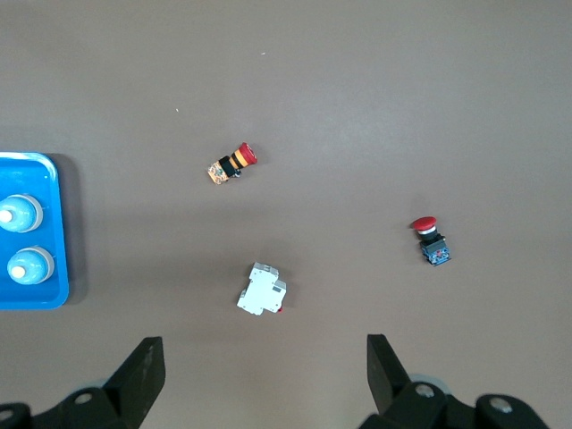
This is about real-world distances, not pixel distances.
What is the distance between pixel (141, 75) and pixel (463, 147), measured point to point?
53.8 cm.
Work out how far pixel (152, 318) is from the camera's viewpoint.
61.6 cm.
distance from camera to pixel (479, 324)?
61.4 cm.
